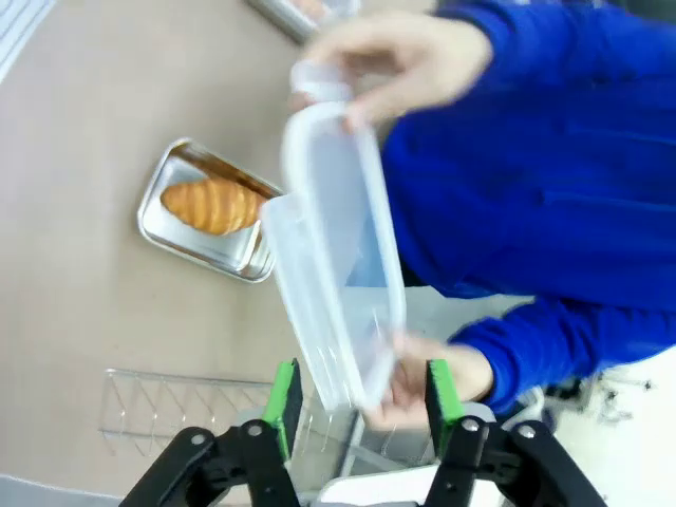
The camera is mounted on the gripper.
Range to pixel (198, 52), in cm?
It's about 44.3 cm away.
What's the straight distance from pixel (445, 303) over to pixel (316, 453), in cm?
Estimated: 130.7 cm.
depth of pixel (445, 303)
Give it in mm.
Estimated at 2511 mm.
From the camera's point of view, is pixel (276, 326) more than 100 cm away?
No
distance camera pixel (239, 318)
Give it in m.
About 0.523 m from the camera.
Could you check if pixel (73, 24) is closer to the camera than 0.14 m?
No
